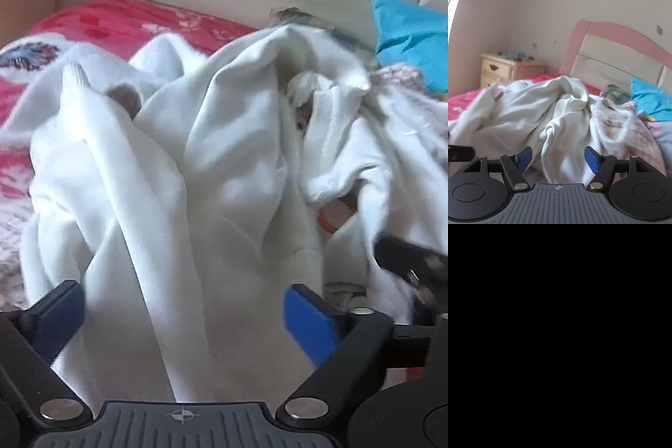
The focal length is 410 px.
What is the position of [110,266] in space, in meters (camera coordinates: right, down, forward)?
(-0.045, 0.017, 0.162)

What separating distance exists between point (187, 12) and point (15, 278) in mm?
829

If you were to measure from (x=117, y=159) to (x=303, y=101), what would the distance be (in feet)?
0.52

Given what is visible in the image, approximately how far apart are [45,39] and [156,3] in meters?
0.38

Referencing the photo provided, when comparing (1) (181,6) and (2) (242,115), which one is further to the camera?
(1) (181,6)

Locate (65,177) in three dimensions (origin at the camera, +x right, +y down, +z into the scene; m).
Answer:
(-0.079, -0.023, 0.195)

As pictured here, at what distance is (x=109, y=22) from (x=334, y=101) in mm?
565

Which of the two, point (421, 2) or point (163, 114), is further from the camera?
point (421, 2)

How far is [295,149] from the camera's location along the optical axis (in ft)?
0.90

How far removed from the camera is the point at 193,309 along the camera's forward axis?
0.544 ft

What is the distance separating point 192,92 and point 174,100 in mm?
15

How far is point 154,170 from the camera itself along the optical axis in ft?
0.64

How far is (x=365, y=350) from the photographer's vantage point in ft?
0.27

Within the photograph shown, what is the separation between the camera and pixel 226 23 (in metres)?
0.85

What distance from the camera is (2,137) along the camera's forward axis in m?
0.31

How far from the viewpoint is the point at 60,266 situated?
6.39 inches

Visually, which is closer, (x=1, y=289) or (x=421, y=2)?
(x=1, y=289)

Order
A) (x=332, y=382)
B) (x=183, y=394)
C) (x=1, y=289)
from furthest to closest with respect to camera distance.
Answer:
(x=1, y=289), (x=183, y=394), (x=332, y=382)

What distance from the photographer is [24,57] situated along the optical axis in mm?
495

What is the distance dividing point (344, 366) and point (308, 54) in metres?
0.28

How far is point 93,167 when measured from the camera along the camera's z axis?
194mm

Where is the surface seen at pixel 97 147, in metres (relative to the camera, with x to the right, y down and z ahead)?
(-0.063, -0.038, 0.195)

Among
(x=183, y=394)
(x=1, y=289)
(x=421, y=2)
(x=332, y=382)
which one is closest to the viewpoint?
(x=332, y=382)
